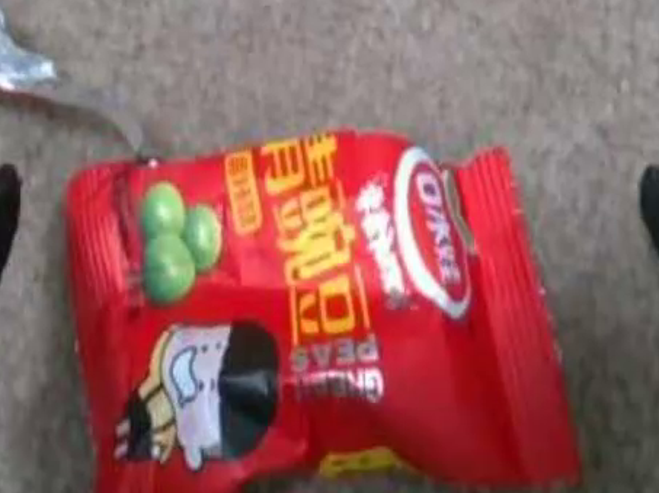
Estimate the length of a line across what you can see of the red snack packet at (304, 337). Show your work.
Real span ≈ 7.4 cm
Opposite edges: (82, 383), (541, 288)
Span in the image = √((541 - 82)² + (383 - 288)²) = 469 px
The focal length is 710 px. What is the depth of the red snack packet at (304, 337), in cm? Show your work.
Distance = focal length · real span / span in the image = 710 · 7.4 / 469 = 11.2 cm
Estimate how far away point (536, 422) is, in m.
0.109
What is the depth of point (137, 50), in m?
0.145
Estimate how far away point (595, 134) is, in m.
0.138
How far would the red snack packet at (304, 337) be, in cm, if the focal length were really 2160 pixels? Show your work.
Distance = focal length · real span / span in the image = 2160 · 7.4 / 469 = 34.1 cm
